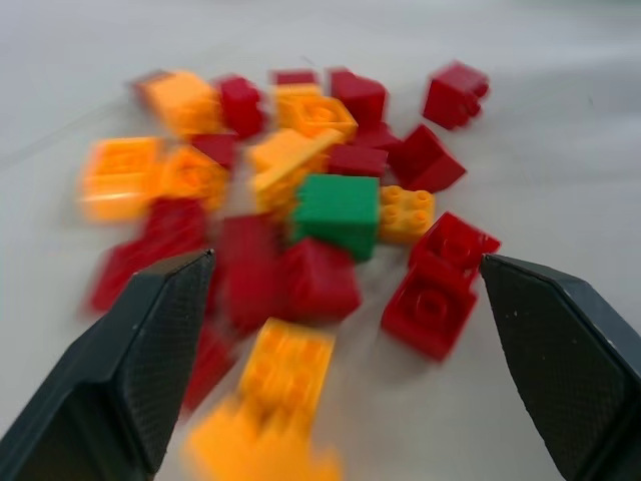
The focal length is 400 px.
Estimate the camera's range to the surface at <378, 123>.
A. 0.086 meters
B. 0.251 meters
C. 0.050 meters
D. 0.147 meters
B.
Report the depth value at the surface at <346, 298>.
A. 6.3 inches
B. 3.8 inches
A.
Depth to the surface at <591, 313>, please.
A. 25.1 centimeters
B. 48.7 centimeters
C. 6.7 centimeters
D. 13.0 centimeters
C.
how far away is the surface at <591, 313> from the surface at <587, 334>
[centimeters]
0.5 centimeters
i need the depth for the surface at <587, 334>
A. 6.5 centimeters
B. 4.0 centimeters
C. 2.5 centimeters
A.
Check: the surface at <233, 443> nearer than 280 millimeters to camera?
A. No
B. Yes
B.
